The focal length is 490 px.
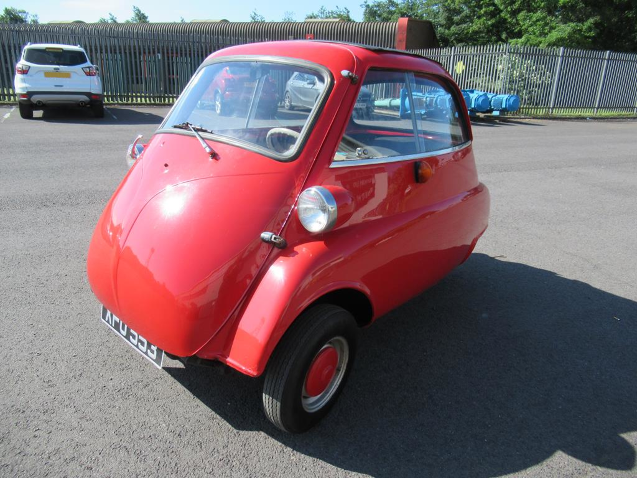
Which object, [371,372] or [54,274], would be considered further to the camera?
[54,274]

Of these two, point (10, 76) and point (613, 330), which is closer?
point (613, 330)

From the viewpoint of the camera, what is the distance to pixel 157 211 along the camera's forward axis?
2441mm

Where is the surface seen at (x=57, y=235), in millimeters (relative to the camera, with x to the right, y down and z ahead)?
(-2541, -31, 4789)

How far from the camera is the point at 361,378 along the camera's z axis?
9.75ft

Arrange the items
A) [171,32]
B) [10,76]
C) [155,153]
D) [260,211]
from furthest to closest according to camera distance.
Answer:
[171,32] → [10,76] → [155,153] → [260,211]

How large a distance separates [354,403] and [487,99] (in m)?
16.0

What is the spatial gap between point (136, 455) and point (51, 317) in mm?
1534

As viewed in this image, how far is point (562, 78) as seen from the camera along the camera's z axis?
67.1 feet

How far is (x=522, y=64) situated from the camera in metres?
19.3

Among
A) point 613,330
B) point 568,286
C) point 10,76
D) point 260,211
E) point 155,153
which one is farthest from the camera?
point 10,76

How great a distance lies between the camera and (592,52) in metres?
20.9

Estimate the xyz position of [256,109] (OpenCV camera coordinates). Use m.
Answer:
(-0.36, -0.76, 2.87)

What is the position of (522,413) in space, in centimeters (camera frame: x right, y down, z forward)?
(115, 98, 276)

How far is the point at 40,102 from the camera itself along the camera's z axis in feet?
38.8

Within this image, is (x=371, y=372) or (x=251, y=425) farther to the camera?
(x=371, y=372)

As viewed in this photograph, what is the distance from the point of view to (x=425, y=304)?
3965 millimetres

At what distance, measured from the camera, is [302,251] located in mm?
2342

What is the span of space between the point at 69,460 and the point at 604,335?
3.55 meters

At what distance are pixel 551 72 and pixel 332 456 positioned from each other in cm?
2162

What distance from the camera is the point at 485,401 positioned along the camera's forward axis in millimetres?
2840

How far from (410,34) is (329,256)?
2567 centimetres

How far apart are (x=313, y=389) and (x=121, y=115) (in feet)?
44.7
